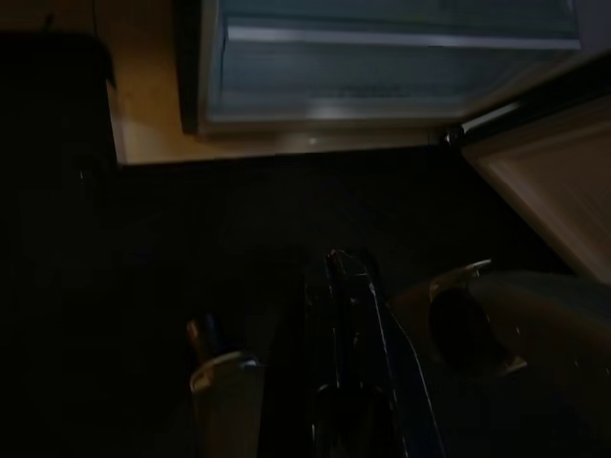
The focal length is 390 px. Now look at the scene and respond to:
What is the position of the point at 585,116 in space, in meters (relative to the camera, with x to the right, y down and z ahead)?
(0.296, -0.120, 0.413)

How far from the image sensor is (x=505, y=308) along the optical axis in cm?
28.2

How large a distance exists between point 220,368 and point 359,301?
0.839ft

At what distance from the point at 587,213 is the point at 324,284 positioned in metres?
0.579

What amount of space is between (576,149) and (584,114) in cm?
5.5

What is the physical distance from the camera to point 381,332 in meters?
0.072

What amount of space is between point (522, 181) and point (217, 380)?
48.8 cm

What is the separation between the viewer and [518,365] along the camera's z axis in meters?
0.282

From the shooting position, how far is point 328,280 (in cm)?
8.3

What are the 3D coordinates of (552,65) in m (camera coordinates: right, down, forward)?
(0.260, -0.175, 0.413)

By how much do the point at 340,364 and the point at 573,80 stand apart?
47.2cm

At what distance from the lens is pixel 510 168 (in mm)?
543

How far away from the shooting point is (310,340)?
7.0 centimetres

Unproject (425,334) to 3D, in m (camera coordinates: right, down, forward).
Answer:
(0.108, 0.099, 0.362)

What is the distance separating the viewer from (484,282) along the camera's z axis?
0.313m

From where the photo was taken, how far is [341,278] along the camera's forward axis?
0.082 m

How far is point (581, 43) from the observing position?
379 mm

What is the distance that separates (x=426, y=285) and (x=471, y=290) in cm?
6.4
